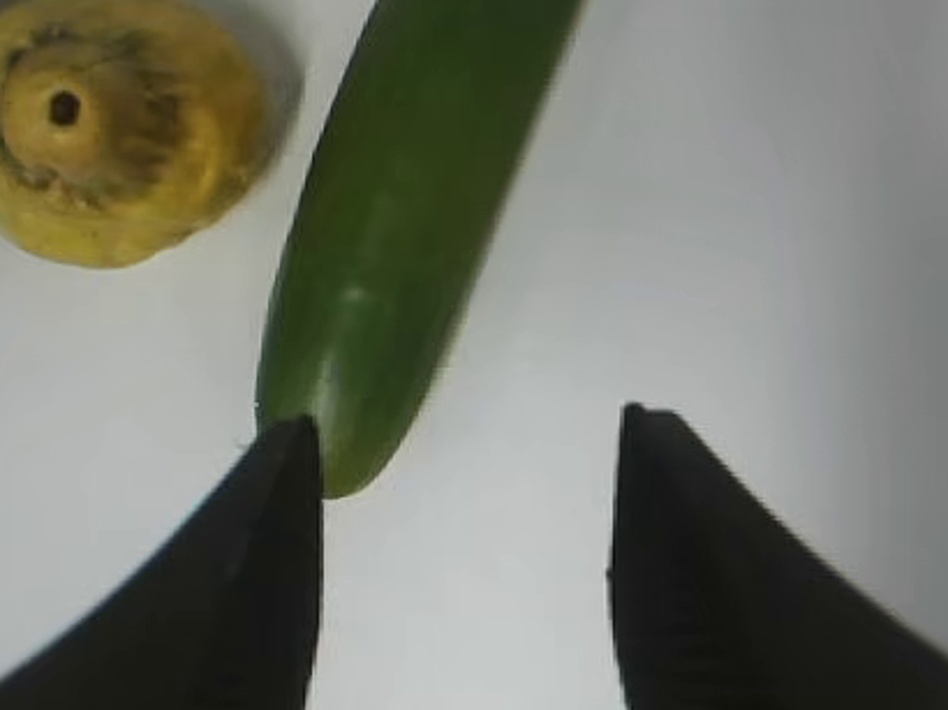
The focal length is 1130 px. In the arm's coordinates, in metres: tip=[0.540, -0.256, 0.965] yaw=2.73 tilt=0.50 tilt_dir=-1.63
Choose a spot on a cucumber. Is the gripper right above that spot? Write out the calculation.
Cucumber: pixel (465, 31)
Where the gripper would land: (578, 367)
Offset right in the picture ≈ -0.023 m
Offset up in the picture ≈ 0.082 m
Picture right, in the arm's axes = (cos(yaw), sin(yaw)) = (cos(2.73), sin(2.73)) = (-0.916, 0.400)
Picture up, in the arm's axes = (-sin(yaw), cos(yaw)) = (-0.400, -0.916)
Move = offset right * picture right + offset up * picture up = -0.023 * (-0.916, 0.400) + 0.082 * (-0.400, -0.916) = (-0.012, -0.084) m
Goal = tip + move = (0.540, -0.256) + (-0.012, -0.084) = (0.528, -0.340) m
Length of the move = sqrt((-0.012)^2 + (-0.084)^2) = 0.085 m
Lined up (within 0.02 m)? 0.085 >= 0.02, so no
